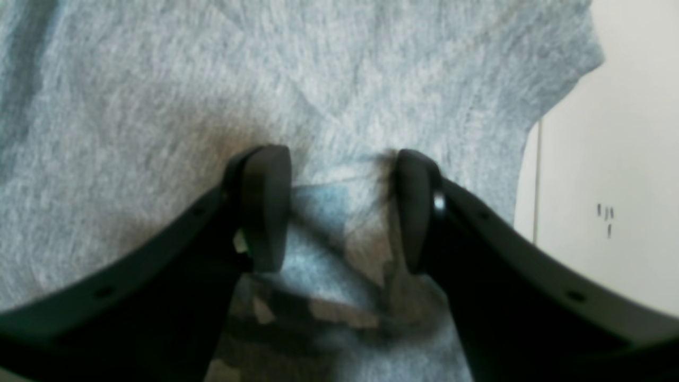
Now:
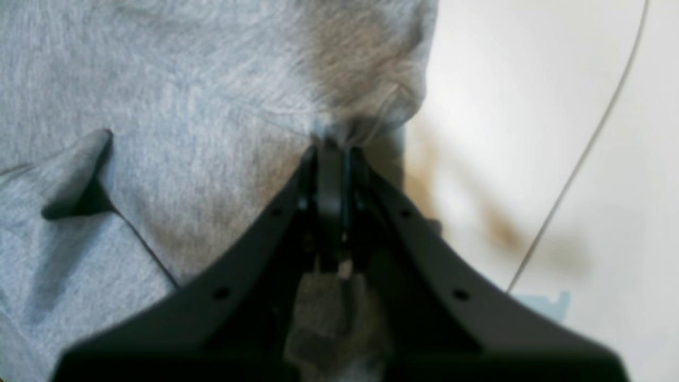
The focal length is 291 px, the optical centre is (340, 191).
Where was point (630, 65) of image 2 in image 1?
out of view
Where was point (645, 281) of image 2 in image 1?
out of view
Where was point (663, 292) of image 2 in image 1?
out of view
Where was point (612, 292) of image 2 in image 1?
out of view
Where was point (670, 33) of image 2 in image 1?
out of view
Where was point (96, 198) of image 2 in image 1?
out of view
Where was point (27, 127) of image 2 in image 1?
out of view
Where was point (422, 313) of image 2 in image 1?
on the gripper
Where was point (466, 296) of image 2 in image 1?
on the gripper
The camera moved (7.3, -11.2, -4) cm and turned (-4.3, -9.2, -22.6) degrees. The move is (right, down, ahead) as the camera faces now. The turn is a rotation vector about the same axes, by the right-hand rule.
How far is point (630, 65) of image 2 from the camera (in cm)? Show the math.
Same point in image 1: out of view, so can't triangulate
Estimated depth ~ 9.3 cm
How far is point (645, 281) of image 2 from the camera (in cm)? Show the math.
Same point in image 1: out of view, so can't triangulate
Estimated depth ~ 11.0 cm
